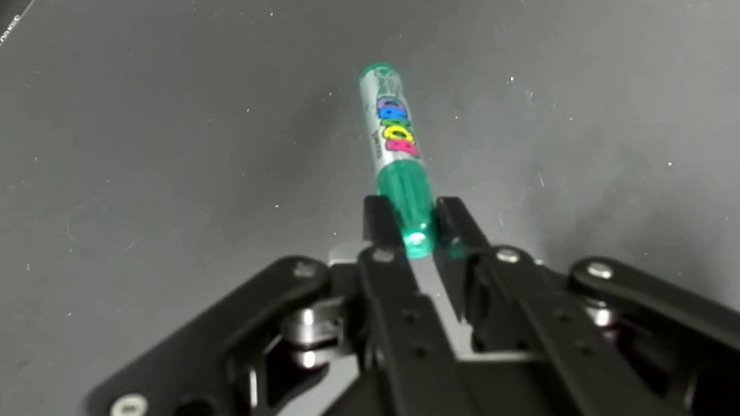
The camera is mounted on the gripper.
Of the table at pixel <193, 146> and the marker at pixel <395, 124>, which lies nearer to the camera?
marker
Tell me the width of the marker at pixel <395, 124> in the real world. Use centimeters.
1.6
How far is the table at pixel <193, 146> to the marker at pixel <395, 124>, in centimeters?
20.0
